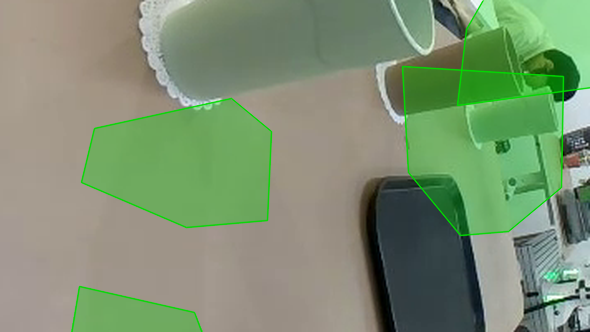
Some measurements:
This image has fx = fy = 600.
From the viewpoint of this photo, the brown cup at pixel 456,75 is 69.5cm away.
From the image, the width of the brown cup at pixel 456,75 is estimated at 7.1cm.
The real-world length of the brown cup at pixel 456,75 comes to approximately 16.4cm.
